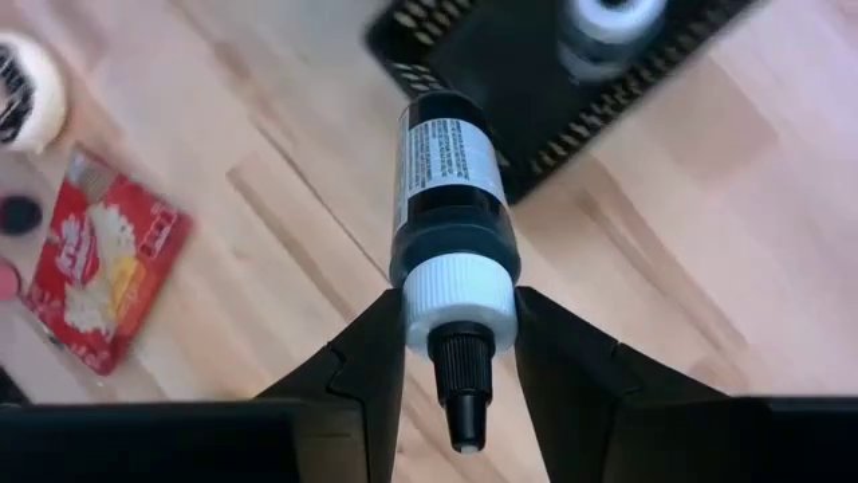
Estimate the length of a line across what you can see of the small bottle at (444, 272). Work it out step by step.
Real span ≈ 3.2 cm
Edge pixels: (390, 272), (519, 272)
Span in pixels = 519 − 390 = 129 px
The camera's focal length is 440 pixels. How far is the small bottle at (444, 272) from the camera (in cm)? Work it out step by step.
Distance = focal length × real span / span in pixels = 440 × 3.2 / 129 = 10.9 cm
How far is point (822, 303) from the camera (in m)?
0.23
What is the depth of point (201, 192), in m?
0.31
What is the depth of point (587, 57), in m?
0.17
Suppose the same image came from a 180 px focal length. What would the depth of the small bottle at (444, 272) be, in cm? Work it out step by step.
Distance = focal length × real span / span in pixels = 180 × 3.2 / 129 = 4.5 cm
